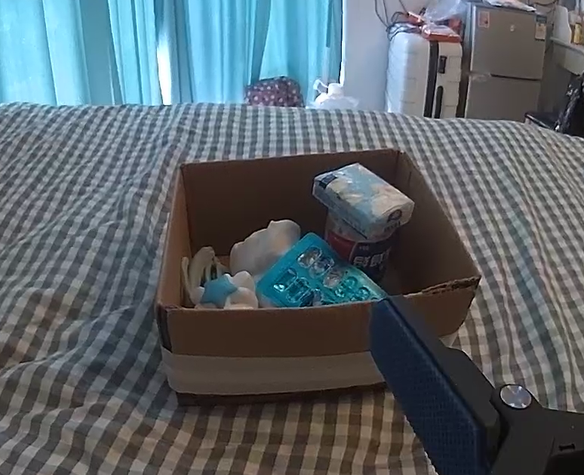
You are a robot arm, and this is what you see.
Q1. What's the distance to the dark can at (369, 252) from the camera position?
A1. about 372 millimetres

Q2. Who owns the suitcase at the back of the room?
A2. I can't tell from the photo who owns the suitcase.

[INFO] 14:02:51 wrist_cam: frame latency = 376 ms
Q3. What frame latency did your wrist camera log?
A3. The logged frame latency was 376 ms.

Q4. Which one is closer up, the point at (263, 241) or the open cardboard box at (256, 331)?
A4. the open cardboard box

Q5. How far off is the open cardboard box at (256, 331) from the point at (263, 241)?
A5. about 115 millimetres

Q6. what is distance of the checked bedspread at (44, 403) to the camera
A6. about 289 millimetres

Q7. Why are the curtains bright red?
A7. They aren't red; they're light blue-turquoise.

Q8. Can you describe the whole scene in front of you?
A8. An open cardboard box holding several small items, some of them white and some blue, sits on a bed with a checked cover. Behind the bed are curtains, a suitcase and a small fridge, and part of a dark gripper reaches in from the lower right.

